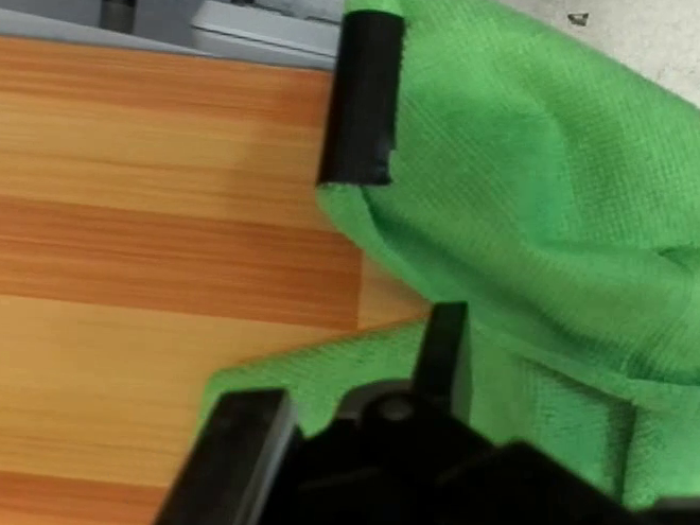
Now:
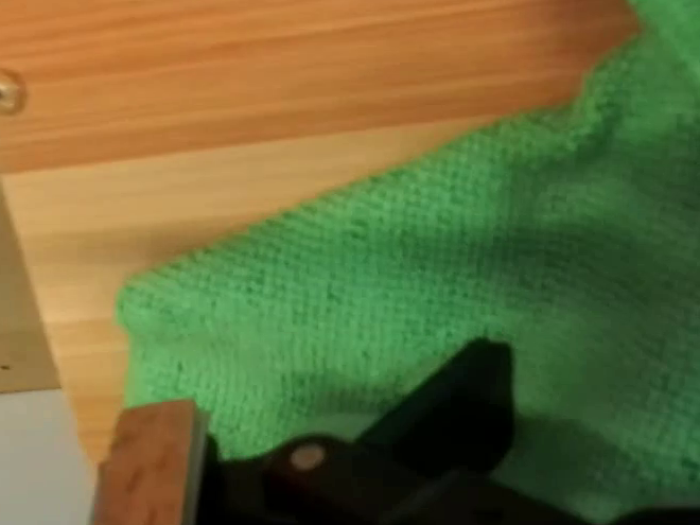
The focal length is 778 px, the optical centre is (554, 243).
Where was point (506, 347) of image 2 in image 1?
on the gripper
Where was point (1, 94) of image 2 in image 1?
out of view
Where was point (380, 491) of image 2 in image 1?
on the gripper
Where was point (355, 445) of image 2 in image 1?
on the gripper
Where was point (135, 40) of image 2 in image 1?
out of view
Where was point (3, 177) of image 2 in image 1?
out of view
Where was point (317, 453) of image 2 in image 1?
on the gripper
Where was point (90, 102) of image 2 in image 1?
out of view
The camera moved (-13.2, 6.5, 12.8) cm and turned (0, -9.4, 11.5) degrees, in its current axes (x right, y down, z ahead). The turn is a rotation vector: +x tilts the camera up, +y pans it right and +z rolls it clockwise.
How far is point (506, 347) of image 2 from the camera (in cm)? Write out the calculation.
In image 1: it moves with the camera, so can't triangulate
Depth by eye ≈ 14.0 cm
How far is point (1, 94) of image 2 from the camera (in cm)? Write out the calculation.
In image 1: out of view, so can't triangulate
Depth by eye ≈ 15.0 cm
